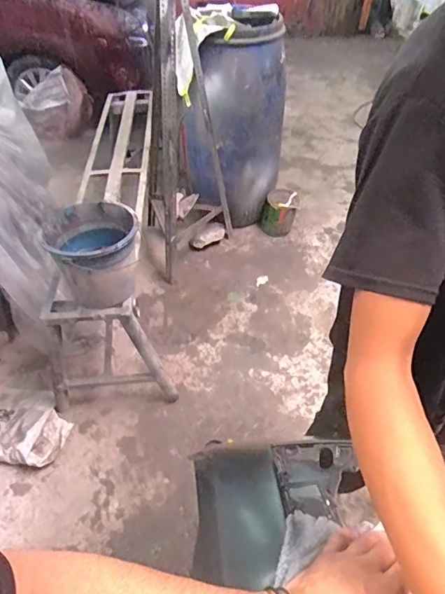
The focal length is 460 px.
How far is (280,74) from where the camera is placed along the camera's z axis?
1756 mm

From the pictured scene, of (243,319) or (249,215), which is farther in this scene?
(249,215)

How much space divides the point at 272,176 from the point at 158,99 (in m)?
0.766

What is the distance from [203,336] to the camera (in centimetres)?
193.5

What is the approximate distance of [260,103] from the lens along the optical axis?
1.803 metres

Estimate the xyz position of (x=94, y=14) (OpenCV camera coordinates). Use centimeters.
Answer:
(-59.9, -131.7, 212.6)

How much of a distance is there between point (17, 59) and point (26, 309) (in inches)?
51.50

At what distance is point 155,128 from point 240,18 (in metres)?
0.479

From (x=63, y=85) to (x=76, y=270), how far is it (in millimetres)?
1669

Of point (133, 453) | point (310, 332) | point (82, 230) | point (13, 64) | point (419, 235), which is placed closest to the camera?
point (419, 235)

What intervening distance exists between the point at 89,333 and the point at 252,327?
0.677 m

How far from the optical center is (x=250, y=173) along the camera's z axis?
6.748 feet

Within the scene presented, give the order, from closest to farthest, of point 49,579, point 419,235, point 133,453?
point 49,579 < point 419,235 < point 133,453

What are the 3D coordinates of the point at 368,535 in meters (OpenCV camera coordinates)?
(0.150, 0.245, 0.469)

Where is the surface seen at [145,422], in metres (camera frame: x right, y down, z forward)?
(-0.275, 0.449, 1.638)

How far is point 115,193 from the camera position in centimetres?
168.2

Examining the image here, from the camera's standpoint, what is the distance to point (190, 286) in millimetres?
2172

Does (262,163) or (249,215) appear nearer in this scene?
(262,163)

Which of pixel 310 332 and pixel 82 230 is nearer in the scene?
pixel 82 230

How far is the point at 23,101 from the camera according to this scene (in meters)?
2.384

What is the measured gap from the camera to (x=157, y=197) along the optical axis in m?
2.125

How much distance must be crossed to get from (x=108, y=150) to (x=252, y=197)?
738 mm

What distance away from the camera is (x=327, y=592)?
0.410m
